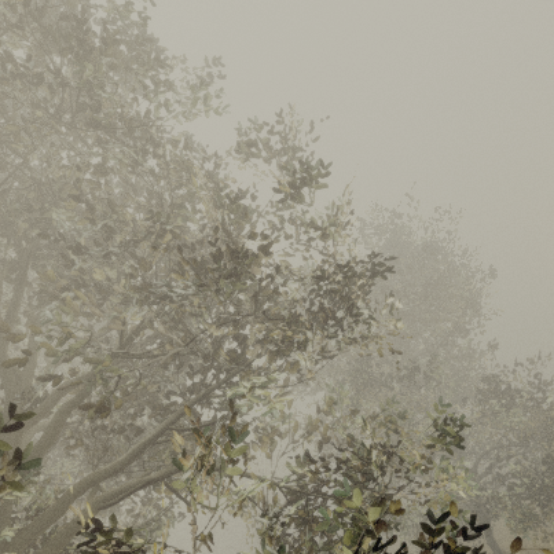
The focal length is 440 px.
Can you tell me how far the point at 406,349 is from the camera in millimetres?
19531

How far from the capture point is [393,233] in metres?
19.4

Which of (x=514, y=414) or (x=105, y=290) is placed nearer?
(x=105, y=290)

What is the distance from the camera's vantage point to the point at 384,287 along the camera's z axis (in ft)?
58.6

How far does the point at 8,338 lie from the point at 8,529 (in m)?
2.56

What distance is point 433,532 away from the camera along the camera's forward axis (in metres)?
3.72

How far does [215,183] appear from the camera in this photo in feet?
26.3

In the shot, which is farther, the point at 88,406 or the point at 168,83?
the point at 168,83

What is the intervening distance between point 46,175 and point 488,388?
1501 cm

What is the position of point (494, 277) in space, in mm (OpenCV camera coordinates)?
(9695, 42, 19099)

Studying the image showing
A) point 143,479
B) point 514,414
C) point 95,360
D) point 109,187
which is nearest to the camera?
point 95,360

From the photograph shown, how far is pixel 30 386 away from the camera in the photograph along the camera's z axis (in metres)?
7.54

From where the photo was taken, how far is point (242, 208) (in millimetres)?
8241

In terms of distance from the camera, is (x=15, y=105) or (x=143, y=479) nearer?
(x=143, y=479)

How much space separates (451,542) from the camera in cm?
415

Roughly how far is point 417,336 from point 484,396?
653 cm

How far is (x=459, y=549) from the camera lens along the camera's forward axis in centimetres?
374

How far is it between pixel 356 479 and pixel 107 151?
288 inches

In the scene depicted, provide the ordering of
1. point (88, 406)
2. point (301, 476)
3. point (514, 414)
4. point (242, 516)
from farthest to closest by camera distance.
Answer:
point (514, 414)
point (242, 516)
point (301, 476)
point (88, 406)

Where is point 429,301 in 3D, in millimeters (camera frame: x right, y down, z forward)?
(6820, 1143, 19174)

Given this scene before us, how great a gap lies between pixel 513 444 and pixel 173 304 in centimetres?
1622

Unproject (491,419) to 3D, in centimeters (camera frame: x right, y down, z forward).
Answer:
(777, 519, 1525)
